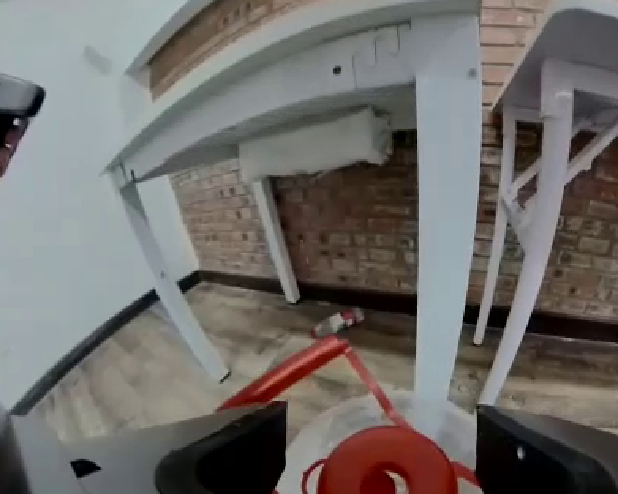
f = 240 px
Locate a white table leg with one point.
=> 444,209
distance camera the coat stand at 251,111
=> There isn't a coat stand in this view.
